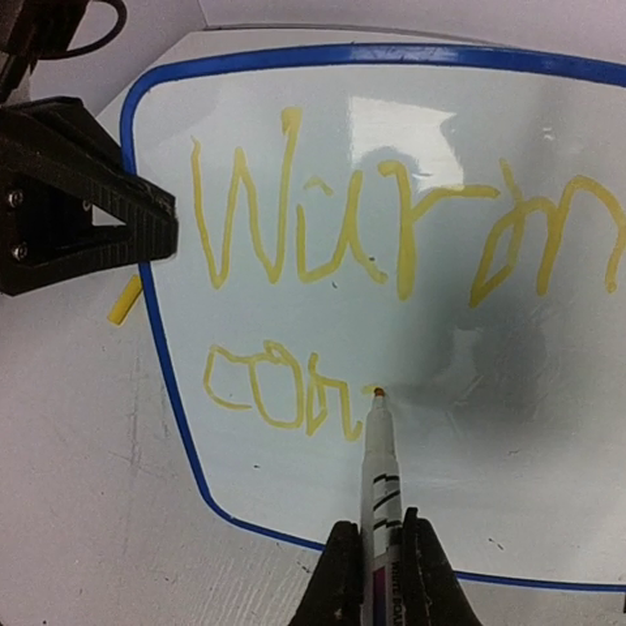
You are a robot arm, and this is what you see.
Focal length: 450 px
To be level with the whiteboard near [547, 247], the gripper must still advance 49 mm.
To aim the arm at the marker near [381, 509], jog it 2 mm to the left and 8 mm up.
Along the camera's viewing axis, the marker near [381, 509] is 92 mm out.
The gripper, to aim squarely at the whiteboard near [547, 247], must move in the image up.
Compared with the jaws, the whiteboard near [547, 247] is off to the right.
